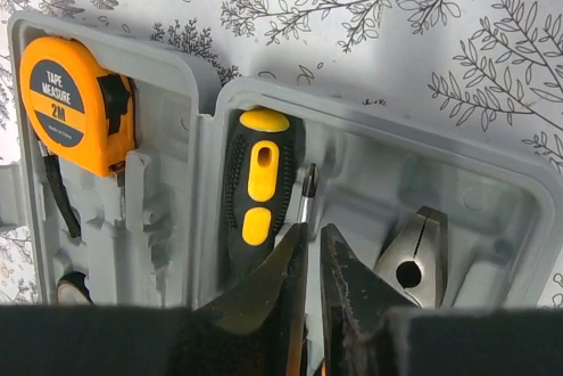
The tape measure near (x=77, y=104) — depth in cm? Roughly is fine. approx. 19 centimeters
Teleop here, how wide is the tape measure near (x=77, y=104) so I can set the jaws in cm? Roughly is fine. approx. 6 centimeters
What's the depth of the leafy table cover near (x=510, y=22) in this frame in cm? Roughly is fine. approx. 13 centimeters
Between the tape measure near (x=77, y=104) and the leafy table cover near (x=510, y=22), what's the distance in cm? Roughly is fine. approx. 17 centimeters
